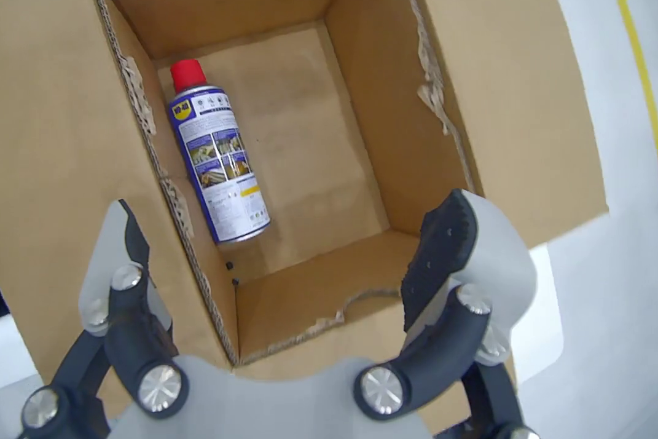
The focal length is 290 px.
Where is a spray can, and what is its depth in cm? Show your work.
Position in the image: (217, 156)
Edge pixels: (182, 60), (245, 240)
Apparent size = √((245 - 182)² + (240 - 60)²) = 191 px
Actual size ≈ 19.5 cm
Depth = focal length × actual size / apparent size = 290 × 19.5 / 191 = 29.6 cm
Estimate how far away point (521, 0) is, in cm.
22.6
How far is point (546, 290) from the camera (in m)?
0.443
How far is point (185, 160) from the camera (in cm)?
30.0
